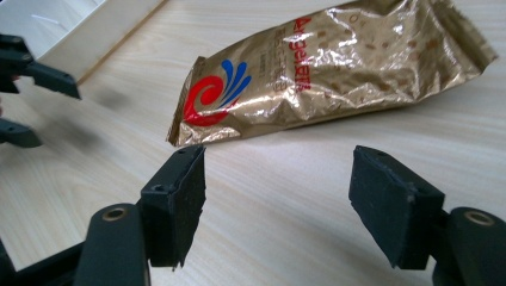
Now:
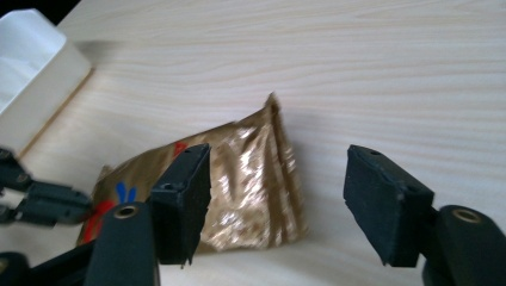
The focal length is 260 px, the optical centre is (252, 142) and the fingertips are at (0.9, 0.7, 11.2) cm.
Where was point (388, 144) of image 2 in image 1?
out of view
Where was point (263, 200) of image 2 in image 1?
[410, 59]
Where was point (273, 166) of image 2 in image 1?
[427, 23]
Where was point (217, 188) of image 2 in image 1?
[349, 54]
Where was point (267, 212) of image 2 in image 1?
[416, 69]
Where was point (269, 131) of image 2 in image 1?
out of view
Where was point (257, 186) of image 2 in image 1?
[403, 46]
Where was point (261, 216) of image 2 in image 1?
[409, 73]
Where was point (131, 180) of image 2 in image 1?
[240, 57]
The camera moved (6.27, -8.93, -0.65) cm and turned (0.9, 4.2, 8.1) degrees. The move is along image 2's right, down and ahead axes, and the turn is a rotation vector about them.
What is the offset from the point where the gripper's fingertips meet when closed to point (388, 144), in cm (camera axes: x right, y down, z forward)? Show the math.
Match in image 1: out of view, so can't triangulate
Depth ≈ 16.6 cm
Right of the camera = (x - centre x) × depth / focal length = (388 - 252) × 16.6 / 260 = 8.7 cm
Down from the camera = (y - centre y) × depth / focal length = (144 - 142) × 16.6 / 260 = 0.1 cm
From the fingertips = (right, down, depth) - fingertips = (8.7, 0.1, 16.6) - (0.9, 0.7, 11.2) = (7.8, -0.6, 5.4) cm
If I closed now, would that point be between the fingertips? no
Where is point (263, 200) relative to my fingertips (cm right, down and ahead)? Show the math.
Match in image 1: (410, 59)
Lens distortion: small
With the camera's turn undone = (410, 59) rotated by (-0.9, -4.2, -8.1) degrees = (372, 47)
Parallax in y = 47 - 200 = -153 px
Pixels from centre = 47 - 142 = -95 px
Depth = (focal length × move down - pixels from centre × move ahead) / parallax = (260 × (-8.93) - (-95) × (-0.65)) / (-153) = (-2321.8 - 61.75) / (-153) = -2383.55 / (-153) = 15.6 cm
Right of the camera = (x - centre x) × depth / focal length = (263 - 252) × 15.6 / 260 = 0.7 cm
Down from the camera = (y - centre y) × depth / focal length = (200 - 142) × 15.6 / 260 = 3.5 cm
From the fingertips = (right, down, depth) - fingertips = (0.7, 3.5, 15.6) - (0.9, 0.7, 11.2) = (-0.2, 2.8, 4.4) cm
If I closed now, would that point be between the fingertips? no
